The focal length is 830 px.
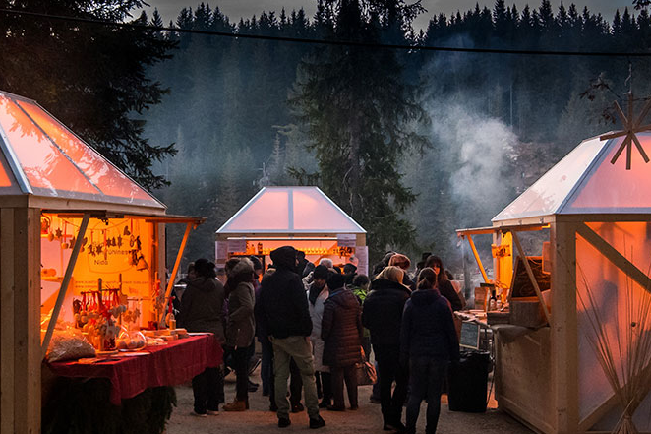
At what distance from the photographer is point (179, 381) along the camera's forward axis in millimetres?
6605

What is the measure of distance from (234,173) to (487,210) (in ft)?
57.2

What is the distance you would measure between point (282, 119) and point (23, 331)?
195ft

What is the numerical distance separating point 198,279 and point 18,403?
4.37 m

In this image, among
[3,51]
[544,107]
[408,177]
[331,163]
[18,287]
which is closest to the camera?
[18,287]

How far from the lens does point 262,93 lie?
216ft

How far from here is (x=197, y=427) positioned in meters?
8.79

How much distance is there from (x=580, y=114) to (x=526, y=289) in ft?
202

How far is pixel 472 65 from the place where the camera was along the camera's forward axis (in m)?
74.8

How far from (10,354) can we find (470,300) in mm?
34592

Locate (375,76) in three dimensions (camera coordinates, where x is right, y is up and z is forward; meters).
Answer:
(1.65, 4.79, 29.12)

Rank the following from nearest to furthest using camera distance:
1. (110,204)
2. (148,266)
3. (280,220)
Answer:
(110,204) → (148,266) → (280,220)

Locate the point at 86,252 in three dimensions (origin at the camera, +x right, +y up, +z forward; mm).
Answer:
(-1955, -286, 6656)

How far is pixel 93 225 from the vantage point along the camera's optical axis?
264 inches

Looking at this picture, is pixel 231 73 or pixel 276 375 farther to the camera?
pixel 231 73

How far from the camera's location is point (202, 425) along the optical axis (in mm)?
8897

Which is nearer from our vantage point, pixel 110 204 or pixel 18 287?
pixel 18 287

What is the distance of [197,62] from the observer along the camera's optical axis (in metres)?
70.0

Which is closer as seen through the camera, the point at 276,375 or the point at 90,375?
the point at 90,375

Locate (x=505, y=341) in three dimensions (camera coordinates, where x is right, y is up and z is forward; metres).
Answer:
(2.14, -1.50, 10.12)

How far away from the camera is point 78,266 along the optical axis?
6.49 m

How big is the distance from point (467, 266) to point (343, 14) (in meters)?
20.0

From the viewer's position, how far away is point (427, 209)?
185 ft
